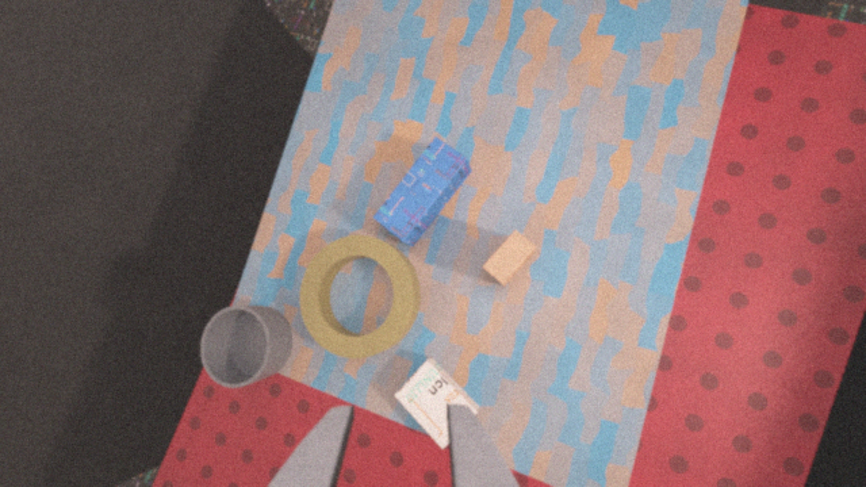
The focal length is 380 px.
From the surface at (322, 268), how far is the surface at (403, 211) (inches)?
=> 4 inches
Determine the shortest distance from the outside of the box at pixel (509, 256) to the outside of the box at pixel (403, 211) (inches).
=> 3 inches
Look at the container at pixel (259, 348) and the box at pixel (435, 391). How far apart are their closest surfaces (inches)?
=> 5 inches
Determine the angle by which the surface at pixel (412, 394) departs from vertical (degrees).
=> 90 deg
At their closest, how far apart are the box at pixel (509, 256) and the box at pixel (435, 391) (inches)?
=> 4 inches
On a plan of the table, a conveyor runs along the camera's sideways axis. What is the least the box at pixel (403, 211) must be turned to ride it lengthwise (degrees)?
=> 51 deg
